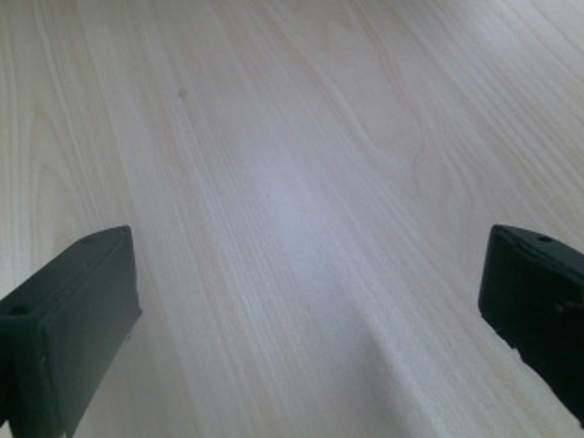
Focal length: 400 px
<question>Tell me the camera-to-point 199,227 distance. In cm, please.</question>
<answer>18.5</answer>
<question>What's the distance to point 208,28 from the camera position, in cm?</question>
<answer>24.4</answer>
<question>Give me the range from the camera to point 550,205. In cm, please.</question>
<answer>19.0</answer>
